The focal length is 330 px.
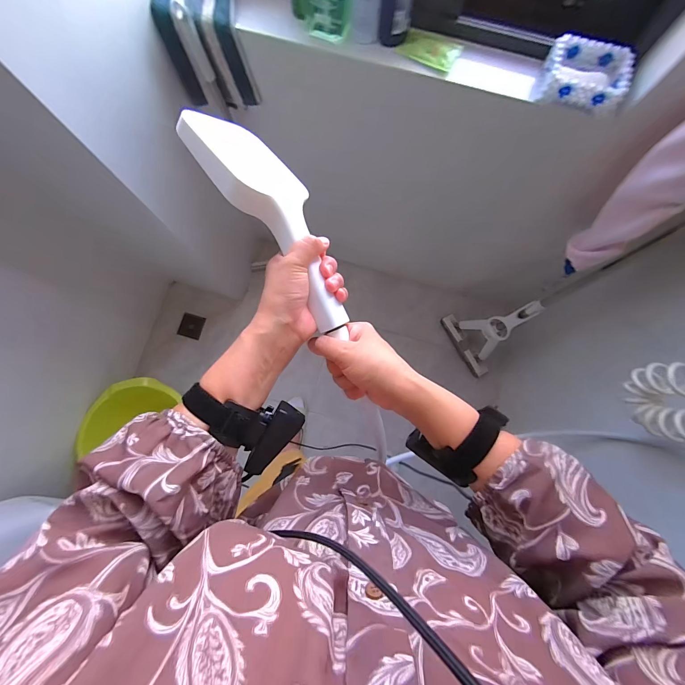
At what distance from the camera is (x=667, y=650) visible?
0.615 ft

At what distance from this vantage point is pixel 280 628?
6.86 inches

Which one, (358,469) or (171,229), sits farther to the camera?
(171,229)

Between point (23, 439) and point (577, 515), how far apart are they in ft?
4.498

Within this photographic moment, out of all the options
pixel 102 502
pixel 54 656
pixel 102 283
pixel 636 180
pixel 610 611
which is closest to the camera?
pixel 54 656

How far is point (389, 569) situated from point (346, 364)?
16.2cm

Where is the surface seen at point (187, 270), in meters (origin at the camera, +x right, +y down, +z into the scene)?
(-0.633, -0.293, 1.365)

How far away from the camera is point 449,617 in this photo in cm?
19.9

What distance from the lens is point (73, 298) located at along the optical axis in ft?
3.388

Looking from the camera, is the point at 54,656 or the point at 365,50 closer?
the point at 54,656

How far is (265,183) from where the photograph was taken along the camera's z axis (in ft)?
1.060

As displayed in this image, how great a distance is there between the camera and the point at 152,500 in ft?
0.760

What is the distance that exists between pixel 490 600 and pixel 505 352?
118.8 cm

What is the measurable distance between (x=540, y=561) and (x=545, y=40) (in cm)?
75.7

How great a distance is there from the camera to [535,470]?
0.831ft

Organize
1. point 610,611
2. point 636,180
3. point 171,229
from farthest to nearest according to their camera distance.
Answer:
point 171,229 > point 636,180 > point 610,611

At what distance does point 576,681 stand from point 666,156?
0.681 m

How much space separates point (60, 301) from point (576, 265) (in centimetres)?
139.4

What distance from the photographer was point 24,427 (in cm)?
100.3

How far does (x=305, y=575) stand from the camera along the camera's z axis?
20.8cm

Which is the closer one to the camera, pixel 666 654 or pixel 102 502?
pixel 666 654

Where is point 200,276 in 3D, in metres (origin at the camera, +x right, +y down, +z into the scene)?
(-0.605, -0.280, 1.420)

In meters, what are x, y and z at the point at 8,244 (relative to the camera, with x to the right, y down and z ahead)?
(-0.808, -0.236, 0.808)
